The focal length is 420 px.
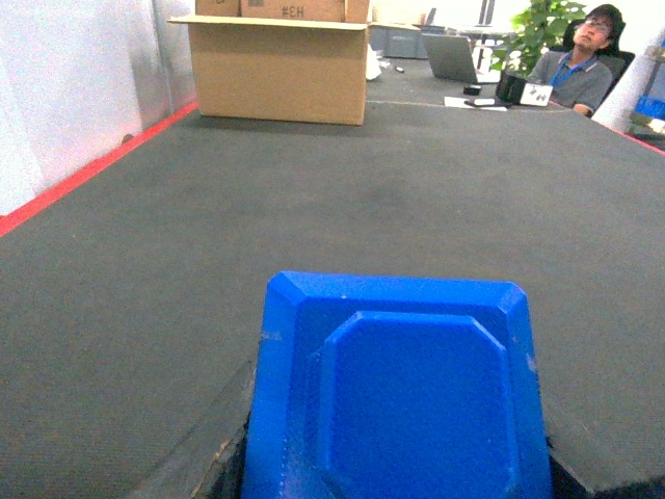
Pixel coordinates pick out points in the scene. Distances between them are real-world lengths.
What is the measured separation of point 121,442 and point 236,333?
13.8 cm

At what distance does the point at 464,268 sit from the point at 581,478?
494 millimetres

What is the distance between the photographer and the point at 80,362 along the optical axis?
1.261ft

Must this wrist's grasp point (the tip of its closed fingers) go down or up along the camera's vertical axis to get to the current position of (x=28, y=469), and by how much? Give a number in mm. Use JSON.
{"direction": "down", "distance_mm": 127}

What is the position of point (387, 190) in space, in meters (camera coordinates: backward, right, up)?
(-0.773, 0.082, 0.129)

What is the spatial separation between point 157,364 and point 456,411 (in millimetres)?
378

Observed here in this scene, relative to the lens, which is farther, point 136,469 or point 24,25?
point 24,25

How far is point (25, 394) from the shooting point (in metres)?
0.353

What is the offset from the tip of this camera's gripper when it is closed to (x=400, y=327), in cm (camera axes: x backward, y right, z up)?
(3.3, 0.1, 1.2)

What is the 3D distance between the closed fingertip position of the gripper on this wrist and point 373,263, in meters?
0.451

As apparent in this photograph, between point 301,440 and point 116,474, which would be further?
point 116,474

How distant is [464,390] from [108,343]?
424 millimetres

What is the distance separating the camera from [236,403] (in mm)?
77

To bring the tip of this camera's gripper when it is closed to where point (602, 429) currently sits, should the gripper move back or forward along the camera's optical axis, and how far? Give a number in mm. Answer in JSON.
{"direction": "forward", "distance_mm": 244}

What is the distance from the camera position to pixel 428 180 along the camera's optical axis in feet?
2.720

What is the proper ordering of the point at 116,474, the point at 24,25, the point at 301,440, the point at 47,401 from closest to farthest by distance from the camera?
the point at 301,440, the point at 116,474, the point at 47,401, the point at 24,25

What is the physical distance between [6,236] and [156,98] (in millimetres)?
675

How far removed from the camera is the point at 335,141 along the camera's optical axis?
40.50 inches

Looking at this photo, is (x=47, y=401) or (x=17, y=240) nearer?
(x=47, y=401)

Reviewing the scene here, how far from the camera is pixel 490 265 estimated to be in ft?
1.841

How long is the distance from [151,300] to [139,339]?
63 millimetres

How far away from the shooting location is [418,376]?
0.067 metres

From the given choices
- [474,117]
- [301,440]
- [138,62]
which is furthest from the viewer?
[474,117]

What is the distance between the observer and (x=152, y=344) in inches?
16.05

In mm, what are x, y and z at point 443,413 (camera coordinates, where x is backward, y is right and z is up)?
(-67, 16, -24)

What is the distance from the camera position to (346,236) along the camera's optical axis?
610mm

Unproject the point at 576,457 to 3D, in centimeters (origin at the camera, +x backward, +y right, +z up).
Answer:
(-7.3, 4.1, -3.4)
